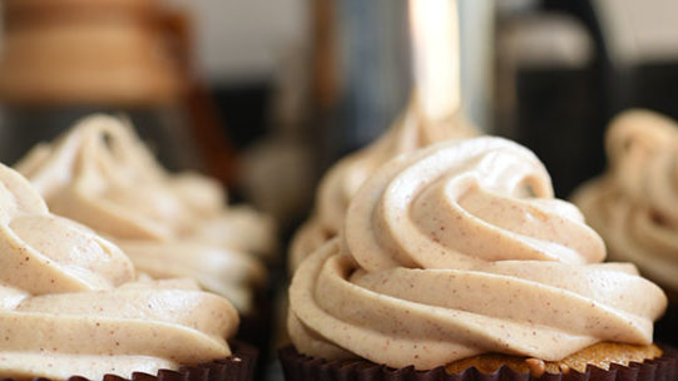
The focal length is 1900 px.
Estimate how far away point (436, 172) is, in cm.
35.4
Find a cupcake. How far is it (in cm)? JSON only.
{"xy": [478, 380], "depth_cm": 32.2}
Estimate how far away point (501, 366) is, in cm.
32.3
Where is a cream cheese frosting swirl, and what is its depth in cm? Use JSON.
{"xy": [464, 268], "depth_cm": 33.3}
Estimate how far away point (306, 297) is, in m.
0.347
